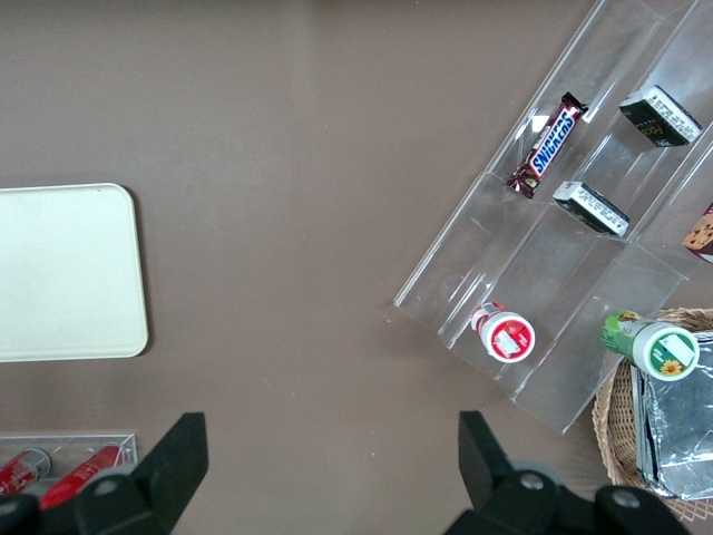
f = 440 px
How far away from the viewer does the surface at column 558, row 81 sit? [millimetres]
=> The surface at column 558, row 81 sits about 575 millimetres away.
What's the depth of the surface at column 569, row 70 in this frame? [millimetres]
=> 574 millimetres from the camera.
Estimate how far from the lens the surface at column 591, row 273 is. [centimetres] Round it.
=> That's 60 centimetres.
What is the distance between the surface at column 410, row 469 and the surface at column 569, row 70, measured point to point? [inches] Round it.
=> Looks like 23 inches.
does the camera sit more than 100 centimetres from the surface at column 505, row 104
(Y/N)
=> N.
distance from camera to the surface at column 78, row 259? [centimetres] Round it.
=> Looks like 63 centimetres.
